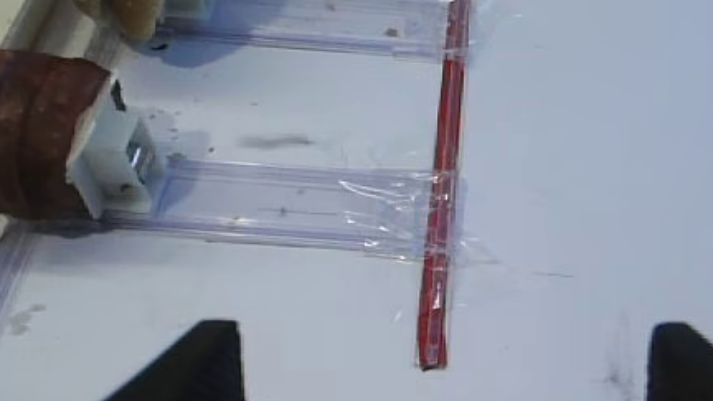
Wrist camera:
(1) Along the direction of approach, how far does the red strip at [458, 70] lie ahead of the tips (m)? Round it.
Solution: About 0.27 m.
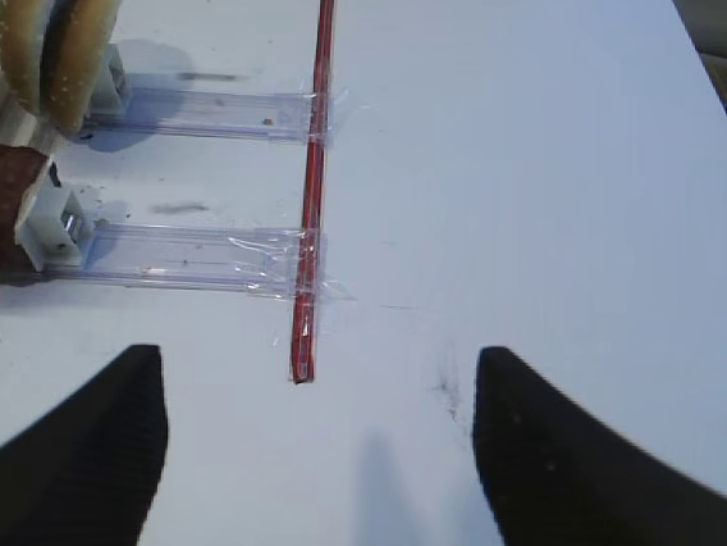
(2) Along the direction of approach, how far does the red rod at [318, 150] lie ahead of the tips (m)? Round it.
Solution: About 0.28 m.
